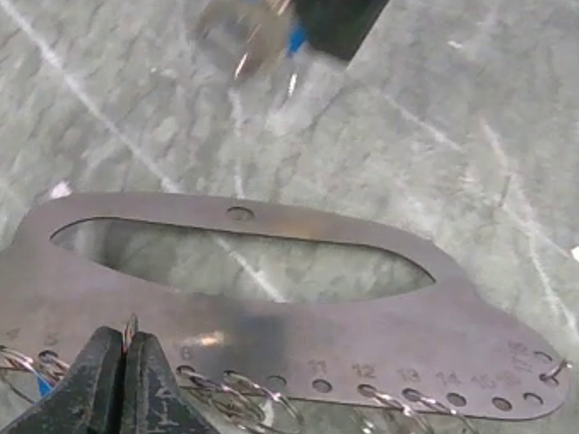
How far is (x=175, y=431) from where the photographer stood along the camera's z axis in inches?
3.54

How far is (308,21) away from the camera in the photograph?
0.641 feet

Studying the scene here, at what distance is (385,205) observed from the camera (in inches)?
9.22

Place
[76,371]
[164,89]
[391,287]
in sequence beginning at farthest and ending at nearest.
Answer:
1. [164,89]
2. [391,287]
3. [76,371]

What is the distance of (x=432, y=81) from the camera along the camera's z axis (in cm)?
25.8

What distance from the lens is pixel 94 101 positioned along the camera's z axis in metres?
0.245

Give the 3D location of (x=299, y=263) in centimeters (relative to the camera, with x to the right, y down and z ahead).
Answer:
(0.2, 1.4, 22.2)

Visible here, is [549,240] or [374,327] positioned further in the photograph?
[549,240]

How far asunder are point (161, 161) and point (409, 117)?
0.081 meters

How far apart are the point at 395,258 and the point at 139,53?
4.42 inches

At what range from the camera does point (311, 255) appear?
22.4 cm

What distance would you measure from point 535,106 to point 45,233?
6.35 inches

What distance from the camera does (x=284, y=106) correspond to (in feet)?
0.816

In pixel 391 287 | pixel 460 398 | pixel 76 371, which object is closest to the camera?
pixel 76 371

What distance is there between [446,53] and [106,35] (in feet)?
0.384

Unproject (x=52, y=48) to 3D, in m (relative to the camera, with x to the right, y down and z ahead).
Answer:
(-0.084, -0.060, 0.254)

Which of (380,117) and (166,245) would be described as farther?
(380,117)

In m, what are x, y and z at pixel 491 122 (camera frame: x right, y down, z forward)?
(0.063, -0.030, 0.252)

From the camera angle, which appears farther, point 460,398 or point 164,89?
point 164,89

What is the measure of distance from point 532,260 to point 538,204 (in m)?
0.019

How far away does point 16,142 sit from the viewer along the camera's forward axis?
0.235 metres

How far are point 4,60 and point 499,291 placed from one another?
0.179 m

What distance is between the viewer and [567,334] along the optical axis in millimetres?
219
